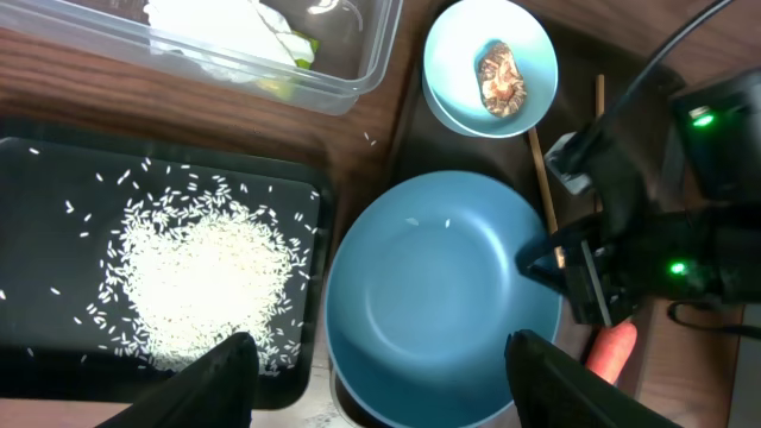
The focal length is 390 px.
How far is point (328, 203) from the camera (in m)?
0.331
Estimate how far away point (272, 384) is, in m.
0.319
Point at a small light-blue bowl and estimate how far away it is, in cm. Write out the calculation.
Pixel: (479, 23)
Opposite edges: (423, 68), (557, 68)
Size in pixels = 557 - 423 = 134 px
True size ≈ 11.6 cm
Distance = focal length · true size / size in pixels = 390 · 11.6 / 134 = 33.8 cm
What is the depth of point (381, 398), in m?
0.304
